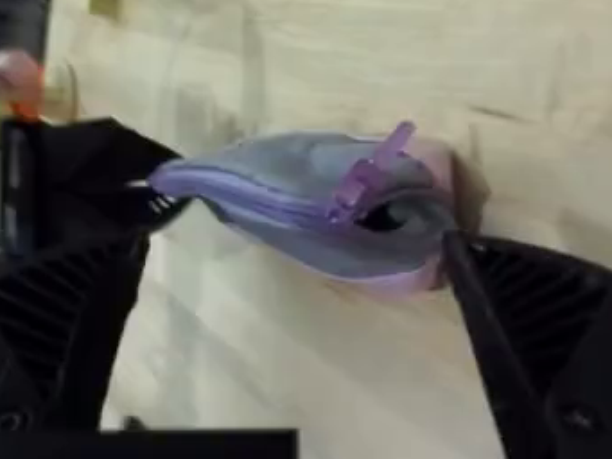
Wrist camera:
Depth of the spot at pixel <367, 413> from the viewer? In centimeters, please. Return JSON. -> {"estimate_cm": 41.1}
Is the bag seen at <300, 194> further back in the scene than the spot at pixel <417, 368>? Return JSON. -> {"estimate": false}
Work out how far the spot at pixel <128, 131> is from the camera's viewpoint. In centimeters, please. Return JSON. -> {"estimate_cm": 43.8}
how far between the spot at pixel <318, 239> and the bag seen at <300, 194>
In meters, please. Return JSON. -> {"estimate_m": 0.025}
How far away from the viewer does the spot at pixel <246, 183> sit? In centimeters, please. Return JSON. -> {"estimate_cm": 32.7}
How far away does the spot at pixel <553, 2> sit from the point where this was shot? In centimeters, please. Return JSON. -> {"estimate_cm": 30.3}
